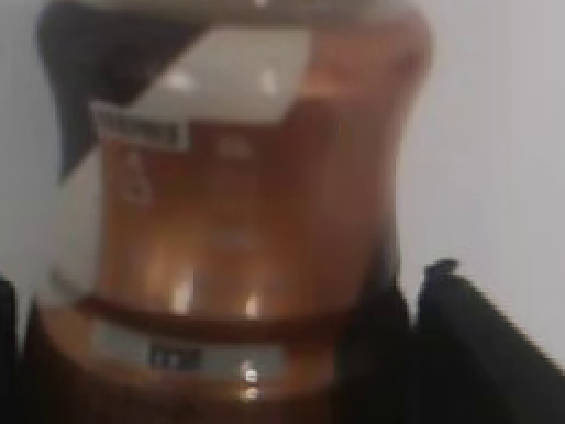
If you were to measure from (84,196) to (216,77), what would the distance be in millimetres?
19

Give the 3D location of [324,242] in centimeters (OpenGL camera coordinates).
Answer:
(0.4, -0.3, -9.7)

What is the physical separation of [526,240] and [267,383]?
0.076 m

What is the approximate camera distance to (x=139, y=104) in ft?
0.302

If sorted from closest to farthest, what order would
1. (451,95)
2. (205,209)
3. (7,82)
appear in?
(205,209), (7,82), (451,95)

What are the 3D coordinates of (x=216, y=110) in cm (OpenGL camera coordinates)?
(-0.6, 0.8, -9.1)

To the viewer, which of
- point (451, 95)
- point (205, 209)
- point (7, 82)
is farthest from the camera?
point (451, 95)

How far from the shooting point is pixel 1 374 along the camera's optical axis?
0.353ft

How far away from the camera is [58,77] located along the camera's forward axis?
9.8 centimetres

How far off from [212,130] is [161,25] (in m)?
0.010

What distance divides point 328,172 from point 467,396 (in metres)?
0.023

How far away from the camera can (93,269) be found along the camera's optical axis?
100 mm

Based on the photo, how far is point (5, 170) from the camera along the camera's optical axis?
130 mm

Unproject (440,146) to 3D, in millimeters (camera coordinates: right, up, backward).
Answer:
(22, 9, -152)

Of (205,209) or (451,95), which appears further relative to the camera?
(451,95)

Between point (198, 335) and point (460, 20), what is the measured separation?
0.069 m

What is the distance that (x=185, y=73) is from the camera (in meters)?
0.091

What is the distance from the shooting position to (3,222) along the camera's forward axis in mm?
132

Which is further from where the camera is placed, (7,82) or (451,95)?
(451,95)

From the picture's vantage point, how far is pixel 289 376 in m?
0.098

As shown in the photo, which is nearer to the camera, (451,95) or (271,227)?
(271,227)

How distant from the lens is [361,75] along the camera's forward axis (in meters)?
0.095
